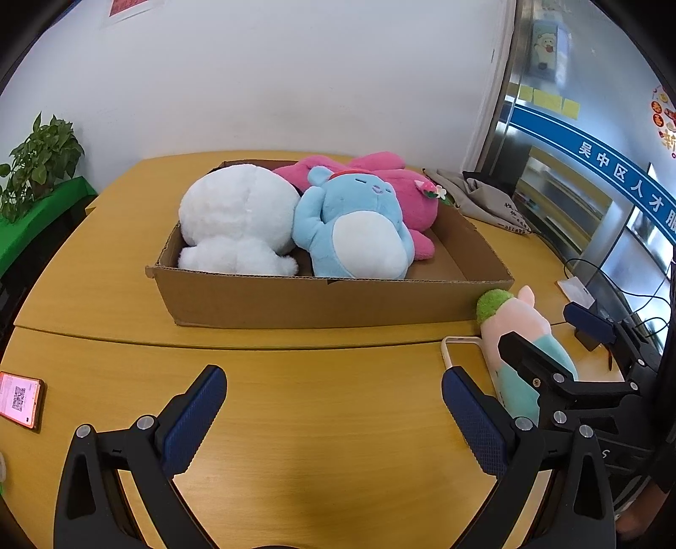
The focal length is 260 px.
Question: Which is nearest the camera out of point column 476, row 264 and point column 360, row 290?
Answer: point column 360, row 290

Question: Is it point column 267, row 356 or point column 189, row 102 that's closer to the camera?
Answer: point column 267, row 356

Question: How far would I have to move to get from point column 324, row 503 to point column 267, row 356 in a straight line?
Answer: around 15.9 centimetres

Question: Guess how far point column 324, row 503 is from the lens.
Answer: around 16.4 centimetres

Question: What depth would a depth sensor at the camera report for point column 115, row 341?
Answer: around 22.8 centimetres

